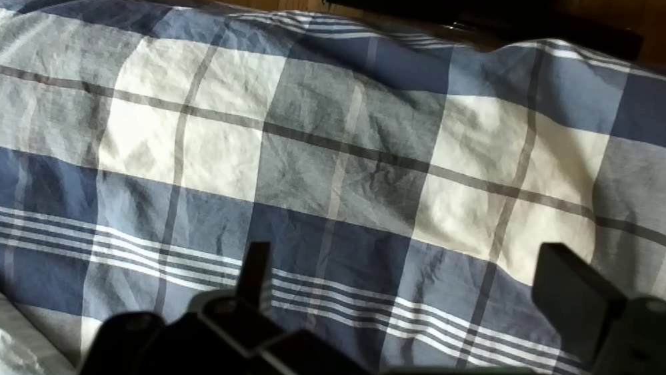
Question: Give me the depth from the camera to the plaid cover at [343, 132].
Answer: approx. 17.9 inches

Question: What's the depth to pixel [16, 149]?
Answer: approx. 18.8 inches

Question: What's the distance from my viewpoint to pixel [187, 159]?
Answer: approx. 18.6 inches

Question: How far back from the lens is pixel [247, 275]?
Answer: approx. 5.2 inches

